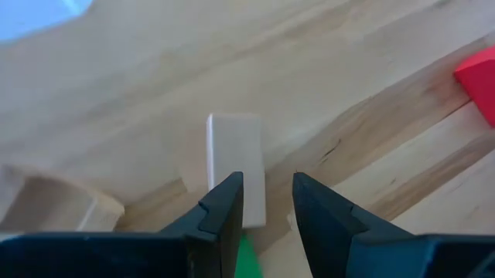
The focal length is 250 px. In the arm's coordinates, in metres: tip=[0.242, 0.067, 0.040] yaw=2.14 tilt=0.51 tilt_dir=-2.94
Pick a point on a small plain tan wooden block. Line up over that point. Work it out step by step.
Small plain tan wooden block: at (234, 154)
Where the gripper would land: (250, 181)
Gap right in the image ≈ -0.010 m
Gap up in the image ≈ 0.017 m
Image right, in the arm's axes = (cos(yaw), sin(yaw)) = (cos(2.14), sin(2.14)) = (-0.539, 0.842)
Image up, in the arm's axes = (-sin(yaw), cos(yaw)) = (-0.842, -0.539)
Move = gap right × image right + gap up × image up = -0.010 × (-0.539, 0.842) + 0.017 × (-0.842, -0.539) = (-0.009, -0.018) m
Goal = tip + move = (0.242, 0.067) + (-0.009, -0.018) = (0.233, 0.049) m
Length of the move = √((-0.009)² + (-0.018)²) = 0.02012 m
Lined up already (within 0.02 m)? 0.02012 ≥ 0.02, so no
